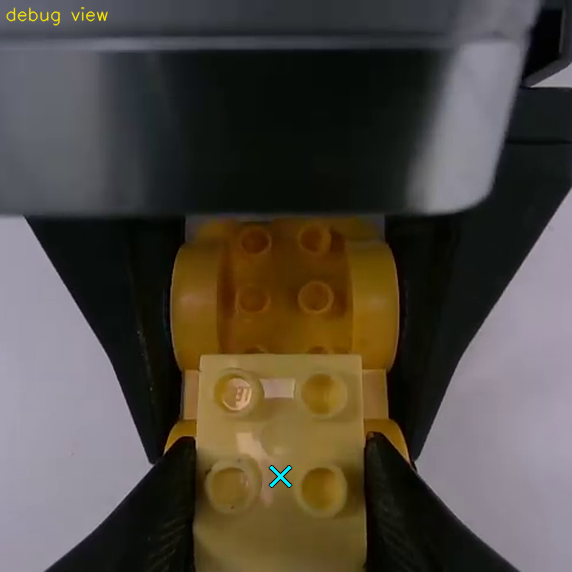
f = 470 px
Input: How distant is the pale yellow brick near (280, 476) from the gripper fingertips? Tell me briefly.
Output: Something like 1.0 cm.
